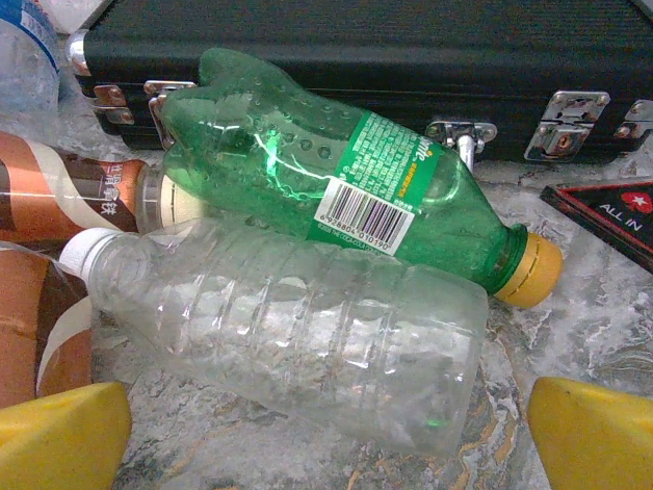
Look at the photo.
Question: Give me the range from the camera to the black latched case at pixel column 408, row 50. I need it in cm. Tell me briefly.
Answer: Looks like 19 cm.

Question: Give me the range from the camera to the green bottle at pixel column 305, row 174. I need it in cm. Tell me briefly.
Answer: Looks like 14 cm.

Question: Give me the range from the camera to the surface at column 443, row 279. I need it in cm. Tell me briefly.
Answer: Looks like 13 cm.

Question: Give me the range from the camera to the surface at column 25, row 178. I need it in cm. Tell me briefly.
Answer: Looks like 16 cm.

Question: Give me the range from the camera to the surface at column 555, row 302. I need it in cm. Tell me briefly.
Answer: Looks like 18 cm.

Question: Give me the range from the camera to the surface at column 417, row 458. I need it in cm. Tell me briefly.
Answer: Looks like 14 cm.

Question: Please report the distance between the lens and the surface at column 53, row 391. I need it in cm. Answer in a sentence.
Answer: That's 11 cm.

